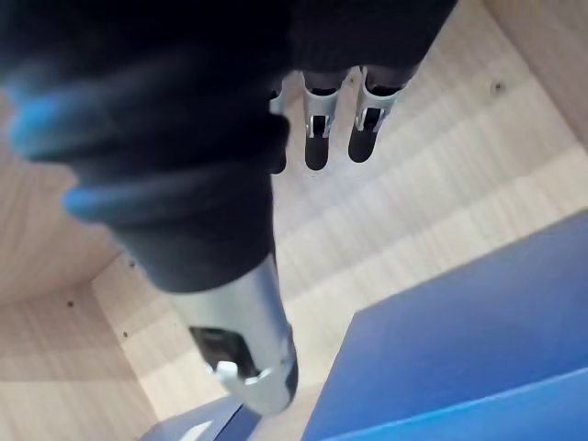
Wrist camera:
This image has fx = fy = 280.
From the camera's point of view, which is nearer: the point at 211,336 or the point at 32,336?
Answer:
The point at 211,336
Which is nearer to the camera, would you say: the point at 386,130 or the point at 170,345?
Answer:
The point at 386,130
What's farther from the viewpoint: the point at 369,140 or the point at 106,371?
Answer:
The point at 106,371
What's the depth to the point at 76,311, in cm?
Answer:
About 55.9 centimeters
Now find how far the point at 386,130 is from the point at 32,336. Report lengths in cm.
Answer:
About 66.8 centimeters
